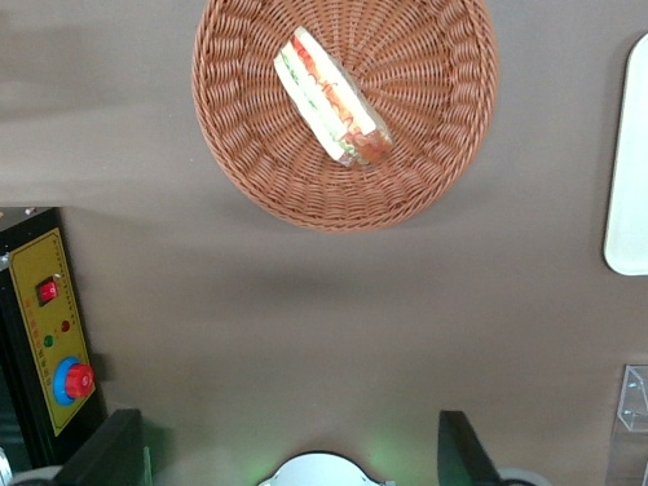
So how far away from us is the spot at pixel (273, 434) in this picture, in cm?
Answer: about 69.7 cm
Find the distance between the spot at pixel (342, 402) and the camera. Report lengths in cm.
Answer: about 67.1 cm
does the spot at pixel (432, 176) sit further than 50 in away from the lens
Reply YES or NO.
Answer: NO
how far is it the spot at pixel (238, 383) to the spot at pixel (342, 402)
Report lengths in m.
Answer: about 0.142 m
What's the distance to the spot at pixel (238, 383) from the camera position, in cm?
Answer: about 67.3 cm
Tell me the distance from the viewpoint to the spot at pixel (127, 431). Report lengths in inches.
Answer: about 5.4 in
